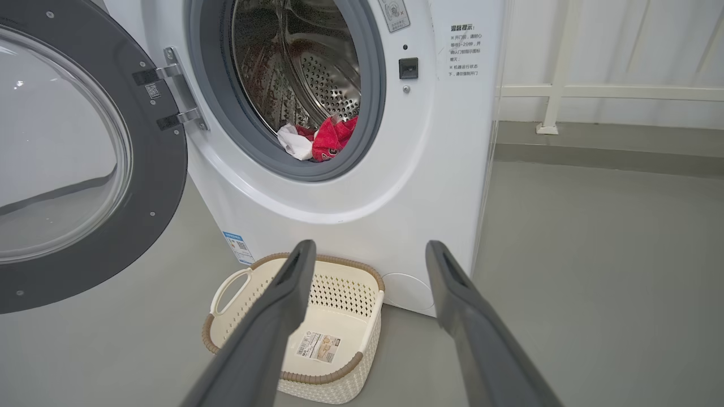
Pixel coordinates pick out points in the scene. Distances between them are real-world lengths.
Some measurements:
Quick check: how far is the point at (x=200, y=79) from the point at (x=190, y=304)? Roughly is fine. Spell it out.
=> Five hundred thirty-one millimetres
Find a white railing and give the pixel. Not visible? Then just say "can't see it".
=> (x=565, y=90)
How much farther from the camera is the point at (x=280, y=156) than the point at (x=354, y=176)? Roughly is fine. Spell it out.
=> Sixty-nine millimetres
